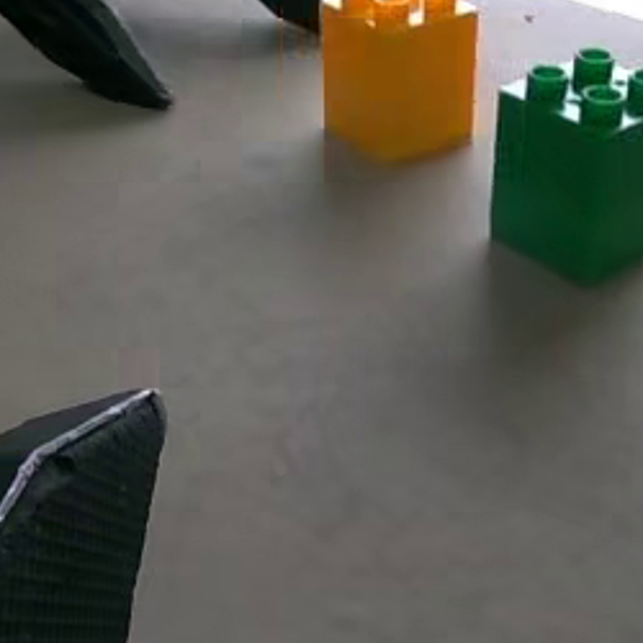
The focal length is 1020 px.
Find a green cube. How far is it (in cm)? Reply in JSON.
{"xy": [592, 140], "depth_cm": 21.1}
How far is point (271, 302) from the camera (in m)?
0.216
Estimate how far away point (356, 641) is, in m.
0.146
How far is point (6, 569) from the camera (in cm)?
6.8
